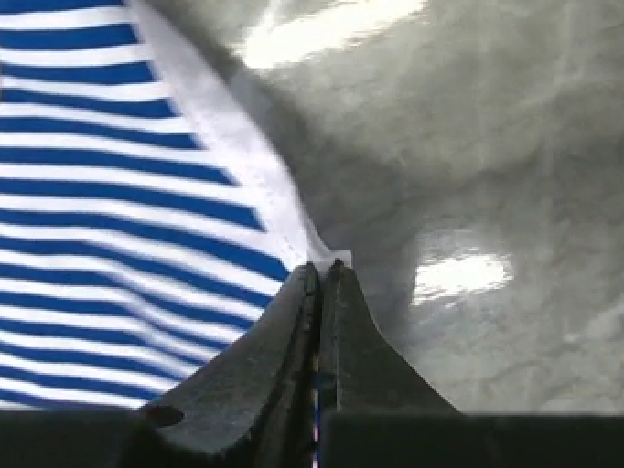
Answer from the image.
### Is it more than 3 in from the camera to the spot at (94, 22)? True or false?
True

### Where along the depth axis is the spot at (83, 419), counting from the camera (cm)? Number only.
3.5

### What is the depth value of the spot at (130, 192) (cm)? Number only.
20.0

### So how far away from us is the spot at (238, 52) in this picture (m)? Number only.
0.179

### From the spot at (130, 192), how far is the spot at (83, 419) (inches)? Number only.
6.7

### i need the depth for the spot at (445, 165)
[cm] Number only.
17.0

